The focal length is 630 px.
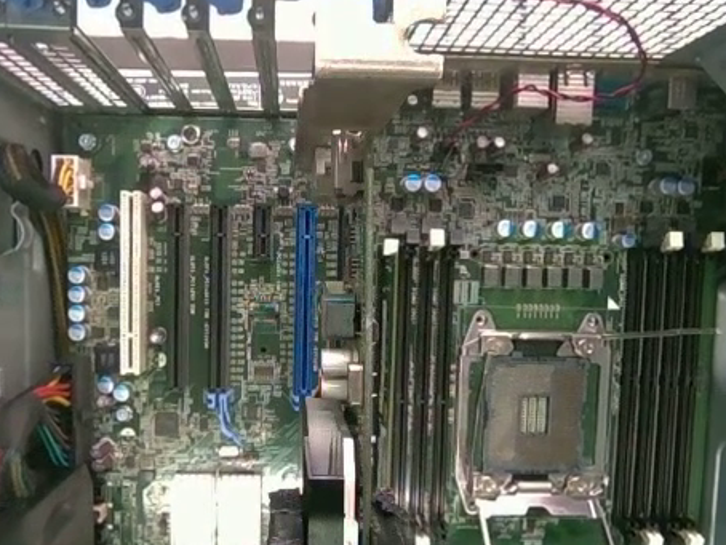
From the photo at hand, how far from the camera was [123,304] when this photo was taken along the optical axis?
286 mm

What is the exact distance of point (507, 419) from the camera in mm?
317

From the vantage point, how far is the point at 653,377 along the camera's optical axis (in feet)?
1.065

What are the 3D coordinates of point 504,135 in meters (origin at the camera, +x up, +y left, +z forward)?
(0.066, -0.067, 0.316)

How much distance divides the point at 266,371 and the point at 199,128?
0.401ft

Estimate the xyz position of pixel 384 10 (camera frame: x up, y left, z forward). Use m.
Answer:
(0.079, -0.006, 0.196)

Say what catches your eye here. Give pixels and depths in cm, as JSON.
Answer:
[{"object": "bare processor socket", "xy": [536, 405], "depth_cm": 31.8}]

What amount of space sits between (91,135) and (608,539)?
30.9 cm

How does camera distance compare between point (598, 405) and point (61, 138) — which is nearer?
point (61, 138)

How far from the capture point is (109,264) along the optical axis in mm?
293

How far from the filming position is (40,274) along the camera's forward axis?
280mm

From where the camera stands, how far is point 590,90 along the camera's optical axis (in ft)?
0.960

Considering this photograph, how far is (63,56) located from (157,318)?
0.417ft

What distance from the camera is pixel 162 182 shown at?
29.9 centimetres

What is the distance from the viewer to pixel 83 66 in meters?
0.229

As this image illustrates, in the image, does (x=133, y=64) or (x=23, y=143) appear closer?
(x=133, y=64)

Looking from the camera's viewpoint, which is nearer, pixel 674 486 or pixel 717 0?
pixel 717 0

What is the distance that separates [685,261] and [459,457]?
147 millimetres
